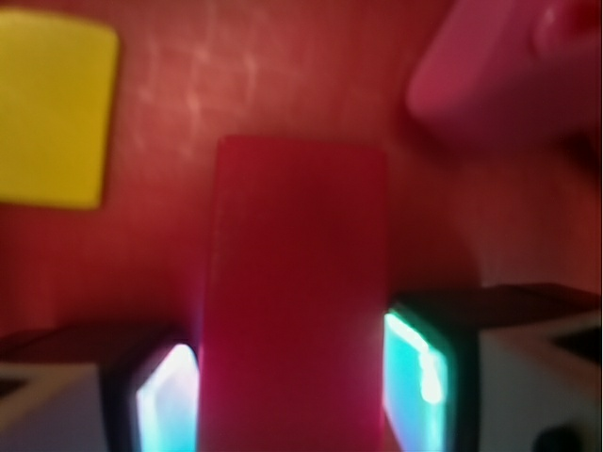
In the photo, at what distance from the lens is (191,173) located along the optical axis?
0.063 m

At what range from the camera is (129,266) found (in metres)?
0.063

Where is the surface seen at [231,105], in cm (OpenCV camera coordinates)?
(-1.1, -2.5, 6.2)

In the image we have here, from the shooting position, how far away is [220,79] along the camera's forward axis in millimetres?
61

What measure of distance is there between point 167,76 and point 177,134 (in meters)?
0.011

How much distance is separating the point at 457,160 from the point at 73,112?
82mm

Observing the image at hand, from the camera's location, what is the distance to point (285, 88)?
0.064m

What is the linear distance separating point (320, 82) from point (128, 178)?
1.73 inches

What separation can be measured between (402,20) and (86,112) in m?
0.068

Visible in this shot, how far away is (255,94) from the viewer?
0.063 meters

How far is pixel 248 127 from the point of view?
6.3 centimetres

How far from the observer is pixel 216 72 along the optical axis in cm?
6.1

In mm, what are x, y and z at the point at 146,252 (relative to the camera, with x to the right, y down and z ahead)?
(-29, 5, 64)

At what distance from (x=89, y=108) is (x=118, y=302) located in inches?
1.54

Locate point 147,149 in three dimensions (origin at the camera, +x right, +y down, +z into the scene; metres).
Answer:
(-0.028, -0.016, 0.061)

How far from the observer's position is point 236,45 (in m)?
0.061

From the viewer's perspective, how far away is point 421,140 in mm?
69
